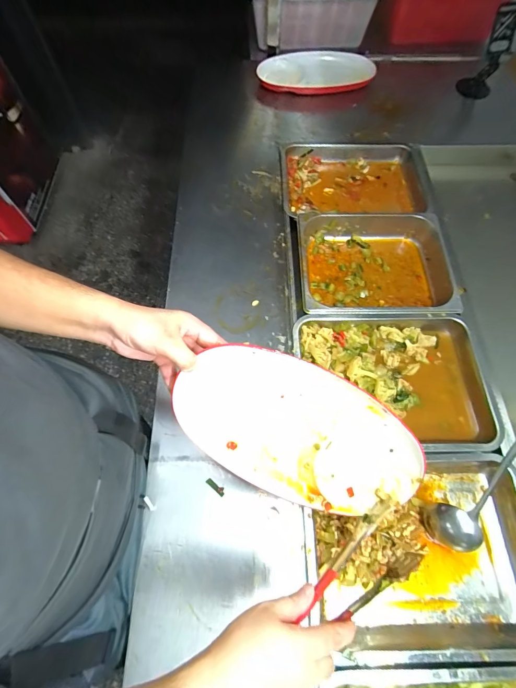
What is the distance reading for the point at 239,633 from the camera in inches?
11.82

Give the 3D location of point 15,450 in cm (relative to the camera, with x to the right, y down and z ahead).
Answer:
(-18.7, 8.2, 25.3)

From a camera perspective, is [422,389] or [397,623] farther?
[422,389]

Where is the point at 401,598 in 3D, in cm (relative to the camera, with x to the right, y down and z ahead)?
(21.6, 38.2, 49.2)

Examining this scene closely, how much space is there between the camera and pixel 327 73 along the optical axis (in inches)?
37.27

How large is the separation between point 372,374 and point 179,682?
49.4 centimetres

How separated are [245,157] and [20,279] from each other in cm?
70.3

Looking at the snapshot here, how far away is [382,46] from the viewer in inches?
41.31

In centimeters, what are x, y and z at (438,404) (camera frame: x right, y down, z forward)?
(33.2, 11.1, 60.2)

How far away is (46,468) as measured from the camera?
277 mm

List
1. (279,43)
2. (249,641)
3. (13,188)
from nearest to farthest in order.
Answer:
(249,641), (279,43), (13,188)

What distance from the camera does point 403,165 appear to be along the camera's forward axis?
848mm

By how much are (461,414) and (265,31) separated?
1159mm

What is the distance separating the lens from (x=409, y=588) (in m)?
0.499

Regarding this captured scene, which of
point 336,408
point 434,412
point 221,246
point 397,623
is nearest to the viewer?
point 336,408

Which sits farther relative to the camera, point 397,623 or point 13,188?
point 13,188

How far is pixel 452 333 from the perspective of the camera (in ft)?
2.116

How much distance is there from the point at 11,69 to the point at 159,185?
730mm

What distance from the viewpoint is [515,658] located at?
0.427 meters

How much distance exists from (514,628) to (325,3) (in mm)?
1413

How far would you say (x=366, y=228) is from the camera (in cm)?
76.2

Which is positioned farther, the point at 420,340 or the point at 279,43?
the point at 279,43

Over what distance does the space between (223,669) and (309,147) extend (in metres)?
0.966
